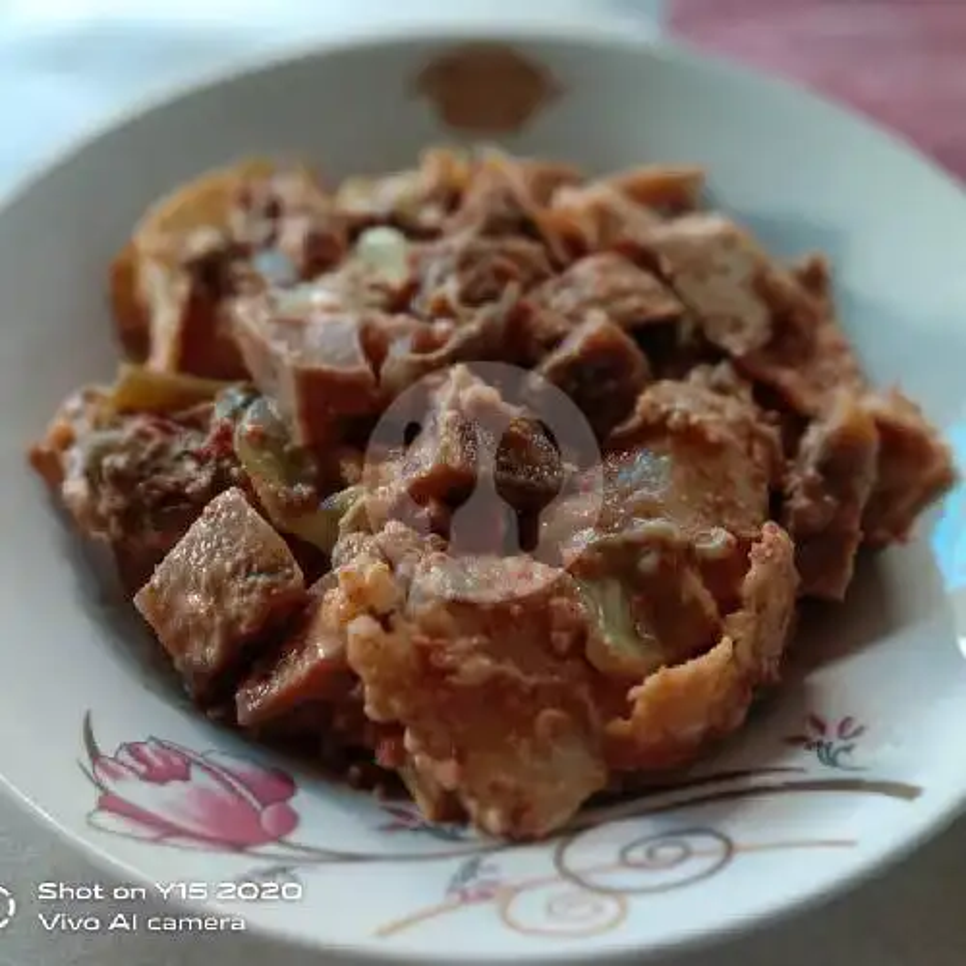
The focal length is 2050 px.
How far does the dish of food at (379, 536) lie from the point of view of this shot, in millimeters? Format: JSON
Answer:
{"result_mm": 332}
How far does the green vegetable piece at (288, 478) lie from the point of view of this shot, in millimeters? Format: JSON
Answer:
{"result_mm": 353}
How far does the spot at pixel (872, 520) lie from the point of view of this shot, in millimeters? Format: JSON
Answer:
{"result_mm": 363}
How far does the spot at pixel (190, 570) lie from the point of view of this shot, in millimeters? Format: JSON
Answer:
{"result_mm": 334}
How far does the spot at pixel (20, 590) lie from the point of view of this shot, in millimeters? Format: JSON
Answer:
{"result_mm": 346}
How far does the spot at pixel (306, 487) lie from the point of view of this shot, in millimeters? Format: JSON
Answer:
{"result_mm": 351}
